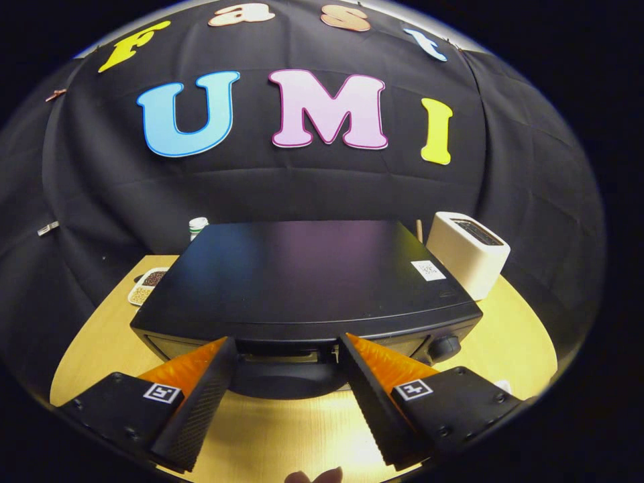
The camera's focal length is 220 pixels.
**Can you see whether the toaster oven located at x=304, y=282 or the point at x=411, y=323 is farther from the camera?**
toaster oven located at x=304, y=282

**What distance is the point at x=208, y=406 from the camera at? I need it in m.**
0.064

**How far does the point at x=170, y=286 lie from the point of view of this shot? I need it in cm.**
16.9

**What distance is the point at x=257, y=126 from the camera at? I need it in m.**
0.544

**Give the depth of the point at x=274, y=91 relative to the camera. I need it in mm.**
495

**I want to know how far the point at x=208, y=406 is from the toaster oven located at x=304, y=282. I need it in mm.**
142

